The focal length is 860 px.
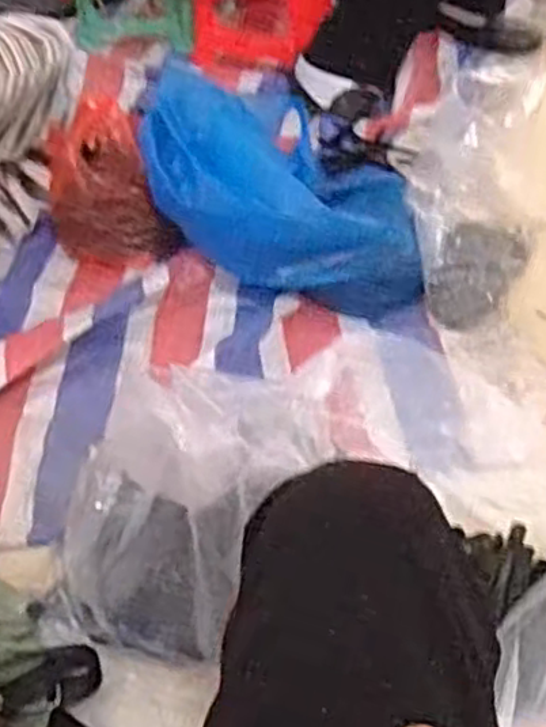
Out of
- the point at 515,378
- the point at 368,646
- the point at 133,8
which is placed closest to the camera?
the point at 368,646

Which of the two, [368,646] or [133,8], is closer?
[368,646]

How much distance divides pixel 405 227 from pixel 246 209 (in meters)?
0.226

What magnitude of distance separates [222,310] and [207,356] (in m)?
0.101

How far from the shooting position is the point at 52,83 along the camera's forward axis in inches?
53.63

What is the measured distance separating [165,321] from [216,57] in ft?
2.253

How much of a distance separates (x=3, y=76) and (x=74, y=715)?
86.0cm

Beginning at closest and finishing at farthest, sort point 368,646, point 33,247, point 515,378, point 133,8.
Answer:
point 368,646
point 515,378
point 33,247
point 133,8

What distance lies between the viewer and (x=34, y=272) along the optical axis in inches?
53.65

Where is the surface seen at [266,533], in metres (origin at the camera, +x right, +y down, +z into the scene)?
(-0.003, 0.100, 0.515)

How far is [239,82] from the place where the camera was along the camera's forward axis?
1638 mm

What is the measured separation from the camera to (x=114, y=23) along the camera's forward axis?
184.6 centimetres

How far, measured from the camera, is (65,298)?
1.275m

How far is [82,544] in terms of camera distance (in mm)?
875

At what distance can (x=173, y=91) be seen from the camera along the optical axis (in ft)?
4.087

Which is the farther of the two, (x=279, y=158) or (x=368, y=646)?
(x=279, y=158)

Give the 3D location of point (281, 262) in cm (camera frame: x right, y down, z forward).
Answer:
(1.3, -14.3, 121.5)

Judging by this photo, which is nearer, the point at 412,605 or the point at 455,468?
the point at 412,605

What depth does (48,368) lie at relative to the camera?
1.193m

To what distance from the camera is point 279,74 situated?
166.2 centimetres

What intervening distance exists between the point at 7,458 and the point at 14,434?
3.3 cm

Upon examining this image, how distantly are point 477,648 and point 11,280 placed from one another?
1057 millimetres

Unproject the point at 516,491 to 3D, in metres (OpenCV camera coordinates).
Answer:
(0.283, 0.148, 0.996)
